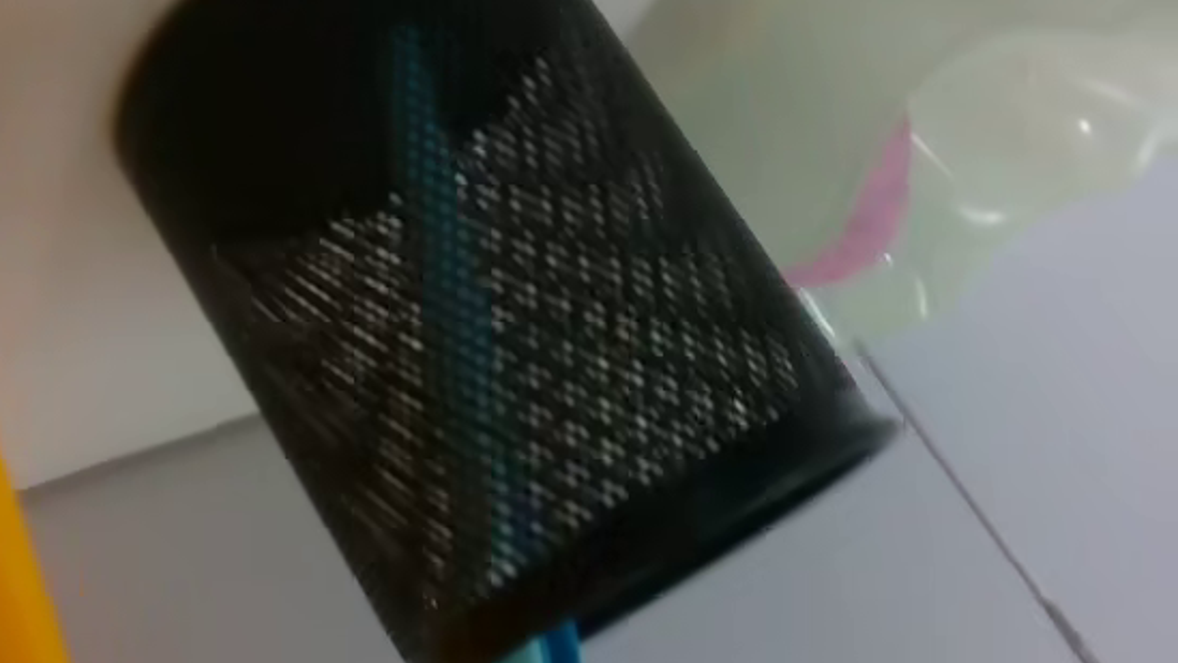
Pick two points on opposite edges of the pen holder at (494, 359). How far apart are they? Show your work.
True span ≈ 7.4 cm
Edge pixels: (278, 440), (689, 148)
Span in pixels = √((689 - 278)² + (440 - 148)²) = 504 px
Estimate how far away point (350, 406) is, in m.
0.180
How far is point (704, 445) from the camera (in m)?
0.166
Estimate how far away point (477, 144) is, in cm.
18.0
